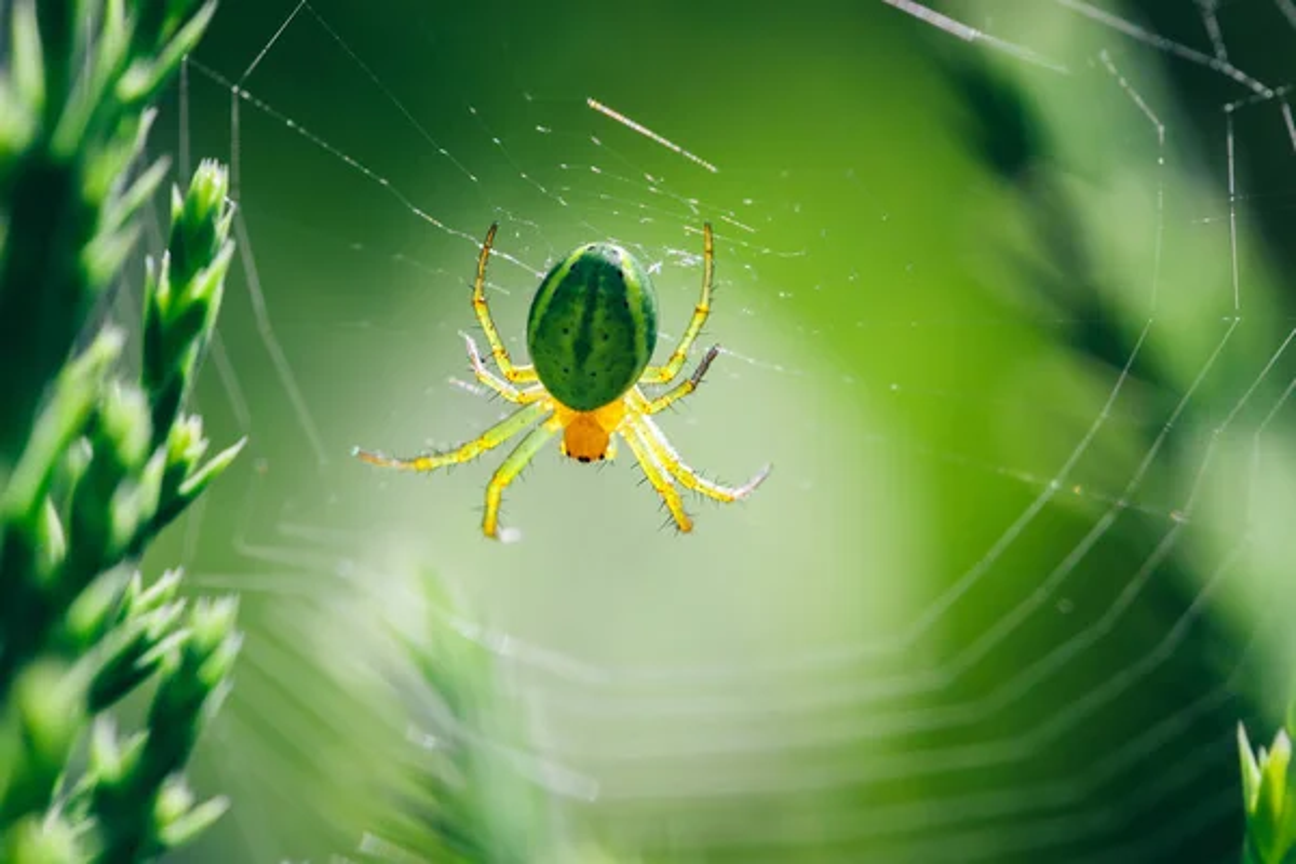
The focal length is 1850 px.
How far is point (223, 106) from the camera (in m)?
0.079
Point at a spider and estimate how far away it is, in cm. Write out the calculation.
Position in the image: (588, 379)
Edge pixels: (363, 461), (709, 305)
Apparent span = √((709 − 363)² + (461 − 305)²) = 380 px
Real span ≈ 1.4 cm
Distance = focal length × real span / apparent span = 1850 × 1.4 / 380 = 6.8 cm
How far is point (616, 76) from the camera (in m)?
0.075
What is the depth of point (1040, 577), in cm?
5.4
